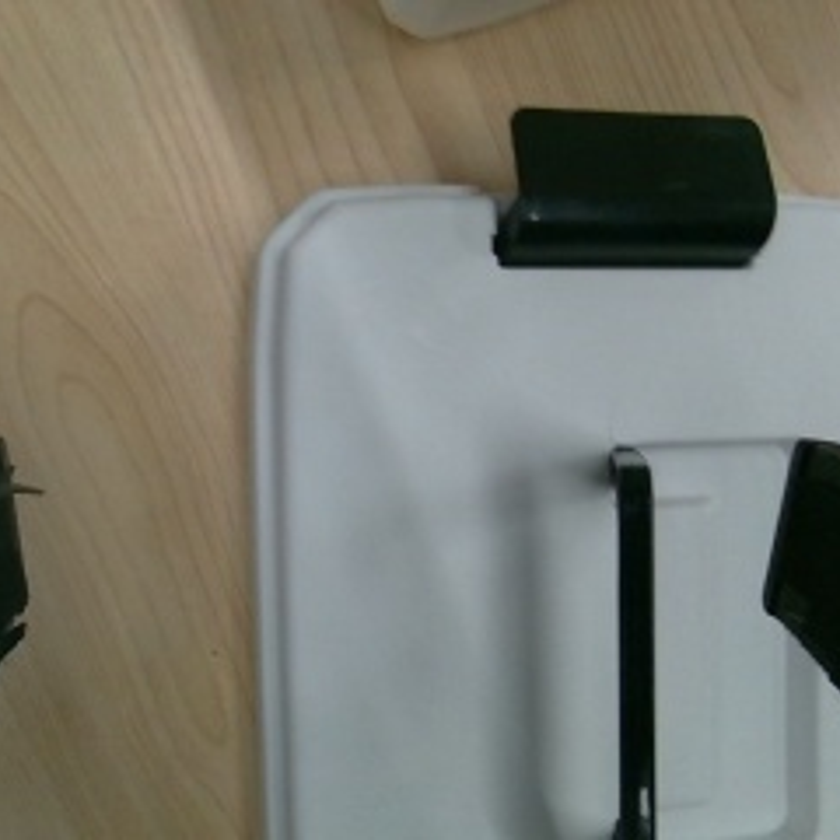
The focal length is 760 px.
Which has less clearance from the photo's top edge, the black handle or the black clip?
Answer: The black clip
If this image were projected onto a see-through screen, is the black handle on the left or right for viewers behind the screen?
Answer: Left
